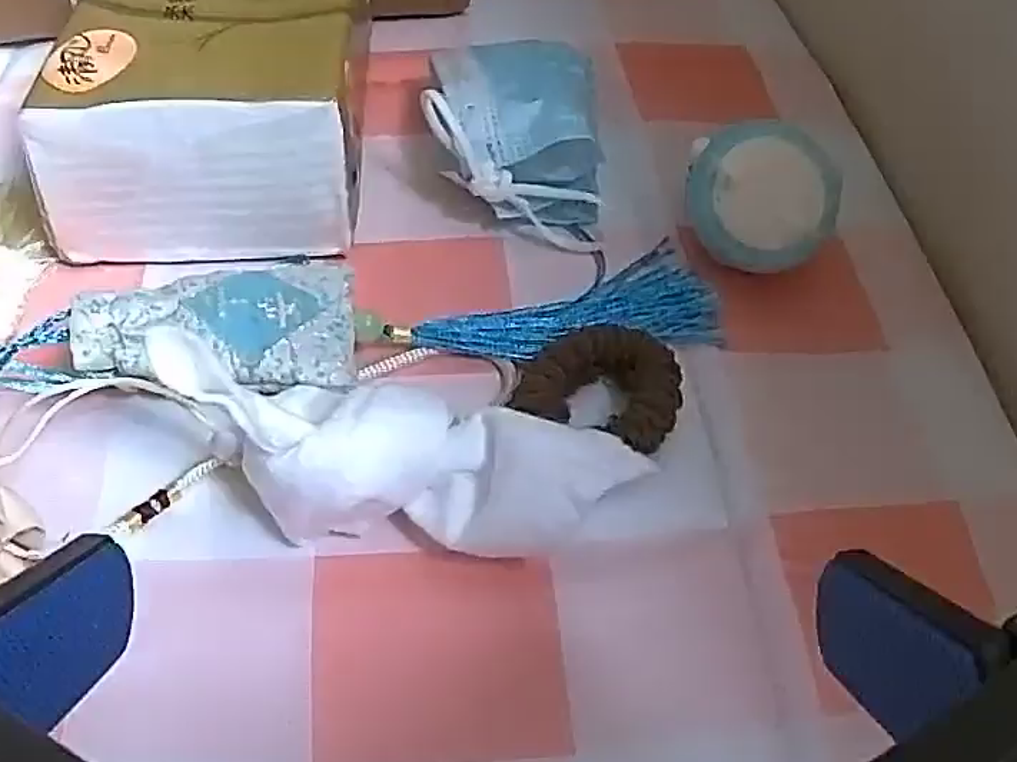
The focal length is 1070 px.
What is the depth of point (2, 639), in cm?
9.5
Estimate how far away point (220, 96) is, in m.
0.285
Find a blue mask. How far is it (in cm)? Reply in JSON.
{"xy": [511, 109], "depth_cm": 32.7}
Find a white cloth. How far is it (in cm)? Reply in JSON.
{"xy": [495, 483], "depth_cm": 24.2}
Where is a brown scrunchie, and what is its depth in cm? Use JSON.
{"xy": [630, 360], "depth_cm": 28.0}
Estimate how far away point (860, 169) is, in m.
0.367
